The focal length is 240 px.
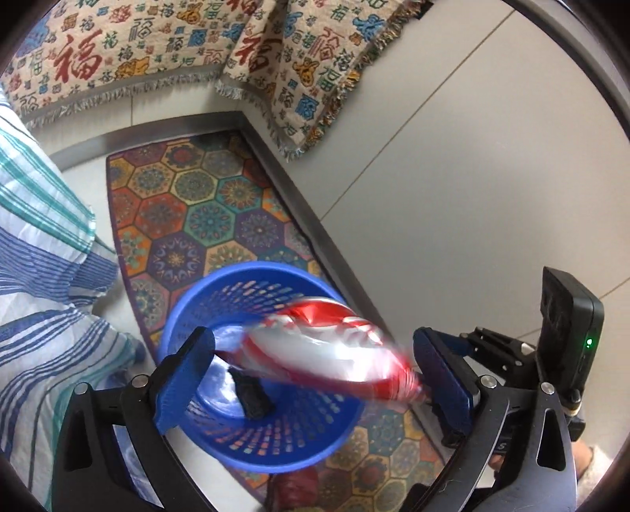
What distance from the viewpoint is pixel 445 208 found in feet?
1.13

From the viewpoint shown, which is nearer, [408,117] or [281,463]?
[281,463]

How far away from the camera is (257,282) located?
32.1 cm

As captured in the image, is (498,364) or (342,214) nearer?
(498,364)

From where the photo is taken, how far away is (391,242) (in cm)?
44.8

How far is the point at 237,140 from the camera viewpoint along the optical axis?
726 mm

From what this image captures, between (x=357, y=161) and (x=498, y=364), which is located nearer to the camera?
(x=498, y=364)

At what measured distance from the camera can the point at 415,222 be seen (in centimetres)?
39.6

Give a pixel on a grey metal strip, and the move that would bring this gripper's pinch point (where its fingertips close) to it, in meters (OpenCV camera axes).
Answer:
[307, 213], offset (-0.014, -0.158, 0.493)

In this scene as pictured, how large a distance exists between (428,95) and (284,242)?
0.48 meters

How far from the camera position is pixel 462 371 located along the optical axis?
7.1 cm

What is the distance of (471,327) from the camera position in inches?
14.46

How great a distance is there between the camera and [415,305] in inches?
17.80

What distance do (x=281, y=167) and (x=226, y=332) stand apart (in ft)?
1.52

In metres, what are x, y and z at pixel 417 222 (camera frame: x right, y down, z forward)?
(0.182, -0.067, 0.392)

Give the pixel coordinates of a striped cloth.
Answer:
[43,244]

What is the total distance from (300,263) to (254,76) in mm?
500

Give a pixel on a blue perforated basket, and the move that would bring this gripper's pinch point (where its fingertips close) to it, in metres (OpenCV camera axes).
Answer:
(275, 445), offset (-0.049, 0.211, 0.122)

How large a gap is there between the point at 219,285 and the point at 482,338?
291 millimetres

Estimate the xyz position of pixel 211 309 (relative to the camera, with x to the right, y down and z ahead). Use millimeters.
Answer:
(-151, 73, 335)

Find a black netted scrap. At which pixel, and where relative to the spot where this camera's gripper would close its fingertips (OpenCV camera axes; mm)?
(252, 394), offset (-113, 215, 267)
